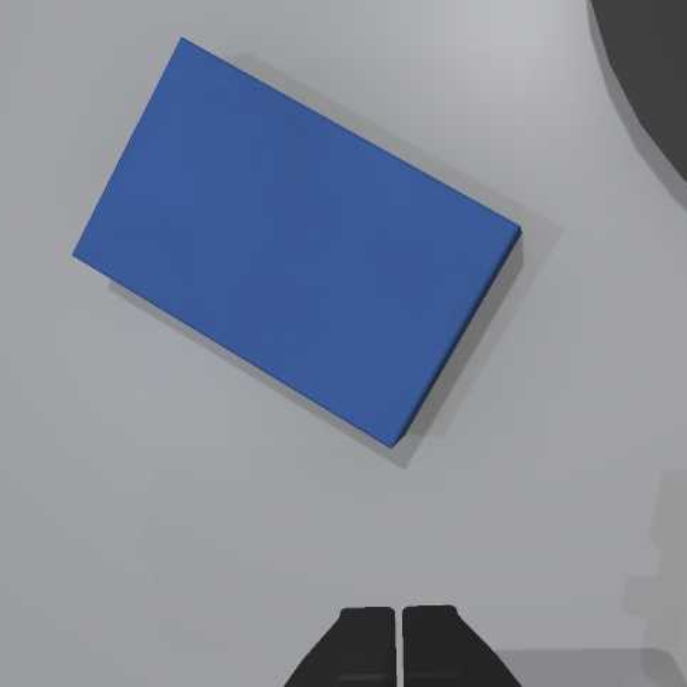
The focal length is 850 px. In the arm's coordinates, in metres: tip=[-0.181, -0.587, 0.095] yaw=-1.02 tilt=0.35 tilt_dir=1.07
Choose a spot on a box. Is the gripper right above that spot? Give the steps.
Box: at (295, 242)
Going straight down, the gripper lands at: (467, 488)
Offset right in the image ≈ -0.045 m
Offset up in the image ≈ 0.076 m
Image right, in the arm's axes = (cos(yaw), sin(yaw)) = (cos(-1.02), sin(-1.02)) = (0.523, -0.852)
Image up, in the arm's axes = (-sin(yaw), cos(yaw)) = (0.852, 0.523)
Move = offset right × image right + offset up × image up = -0.045 × (0.523, -0.852) + 0.076 × (0.852, 0.523) = (0.041, 0.078) m
Goal = tip + move = (-0.181, -0.587) + (0.041, 0.078) = (-0.140, -0.509) m
Distance to move = √(0.041² + 0.078²) = 0.088 m
Lined up (within 0.02 m)? 0.088 ≥ 0.02, so no
